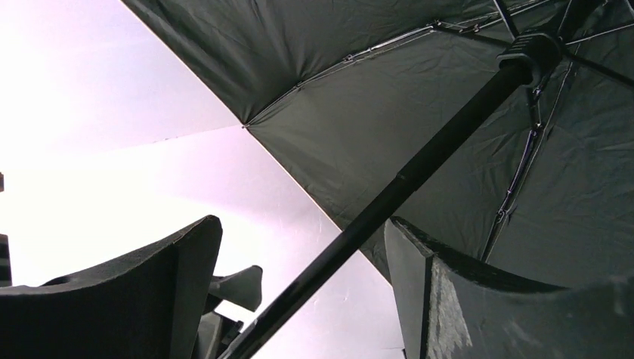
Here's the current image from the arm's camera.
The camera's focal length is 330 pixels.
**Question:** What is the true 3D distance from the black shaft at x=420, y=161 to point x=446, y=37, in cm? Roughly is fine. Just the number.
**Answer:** 16

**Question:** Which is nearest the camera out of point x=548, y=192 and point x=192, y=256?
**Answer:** point x=192, y=256

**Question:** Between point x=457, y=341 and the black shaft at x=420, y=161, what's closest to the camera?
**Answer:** point x=457, y=341

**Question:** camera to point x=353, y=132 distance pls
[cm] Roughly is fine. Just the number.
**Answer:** 43

